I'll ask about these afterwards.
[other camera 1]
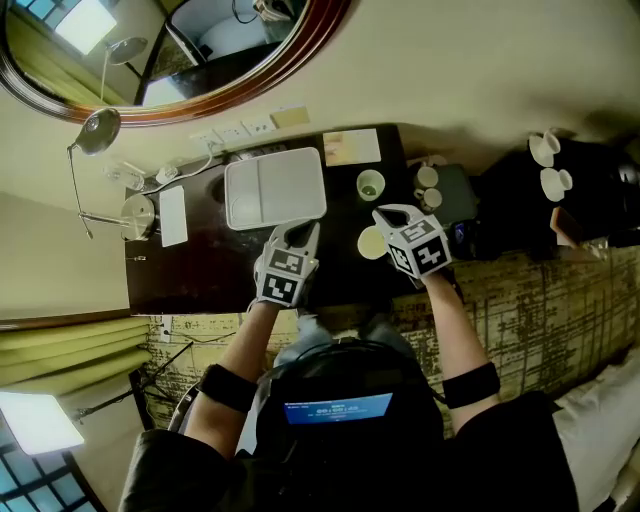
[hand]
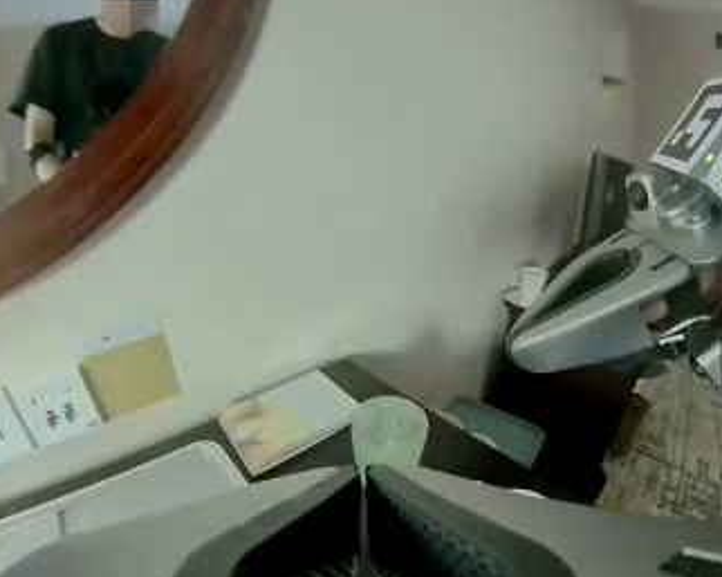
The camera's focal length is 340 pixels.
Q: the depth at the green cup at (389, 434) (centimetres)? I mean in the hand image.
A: 36.1 cm
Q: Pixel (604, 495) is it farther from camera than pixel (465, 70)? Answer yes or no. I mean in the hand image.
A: Yes
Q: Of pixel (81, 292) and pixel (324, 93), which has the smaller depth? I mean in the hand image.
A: Pixel (81, 292)
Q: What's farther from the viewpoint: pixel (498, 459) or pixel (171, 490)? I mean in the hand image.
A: Pixel (498, 459)
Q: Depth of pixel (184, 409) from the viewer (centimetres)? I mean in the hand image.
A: 42.9 cm
